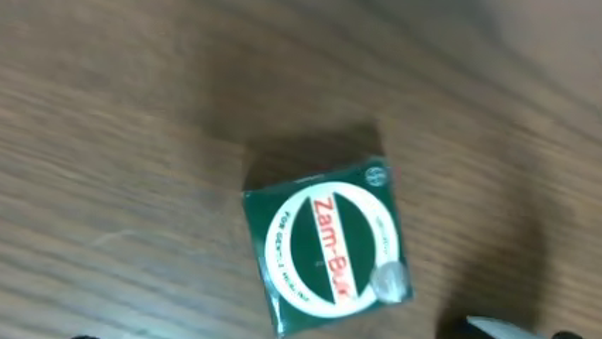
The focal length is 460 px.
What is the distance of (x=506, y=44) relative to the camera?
0.230m

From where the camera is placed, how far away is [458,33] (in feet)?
0.747

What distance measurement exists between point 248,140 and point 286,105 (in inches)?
0.96

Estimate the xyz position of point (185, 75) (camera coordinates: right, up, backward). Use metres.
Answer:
(-0.052, 0.042, -0.213)

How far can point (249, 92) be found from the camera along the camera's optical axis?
0.708 ft

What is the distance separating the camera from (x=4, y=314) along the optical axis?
0.199 m

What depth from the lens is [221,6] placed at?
0.710ft

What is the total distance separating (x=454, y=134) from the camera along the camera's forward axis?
22.5 centimetres

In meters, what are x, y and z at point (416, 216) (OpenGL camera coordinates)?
(0.056, -0.023, -0.221)

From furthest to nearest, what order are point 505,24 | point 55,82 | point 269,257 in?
point 505,24 → point 55,82 → point 269,257

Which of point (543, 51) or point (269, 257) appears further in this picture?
point (543, 51)

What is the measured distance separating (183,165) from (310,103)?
0.214 feet

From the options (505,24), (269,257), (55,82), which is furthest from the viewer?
(505,24)

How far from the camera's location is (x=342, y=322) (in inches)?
8.46

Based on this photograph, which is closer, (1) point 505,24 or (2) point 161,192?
(2) point 161,192

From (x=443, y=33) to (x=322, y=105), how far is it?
0.230ft

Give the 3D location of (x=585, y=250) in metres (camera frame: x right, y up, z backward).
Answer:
(0.148, -0.042, -0.230)

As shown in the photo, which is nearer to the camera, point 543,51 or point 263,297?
point 263,297

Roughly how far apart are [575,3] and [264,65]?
164 millimetres

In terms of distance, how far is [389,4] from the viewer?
0.225m

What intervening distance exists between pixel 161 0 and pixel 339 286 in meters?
0.150

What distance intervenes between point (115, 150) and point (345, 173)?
10.3 centimetres

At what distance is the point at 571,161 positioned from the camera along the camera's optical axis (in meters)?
0.231
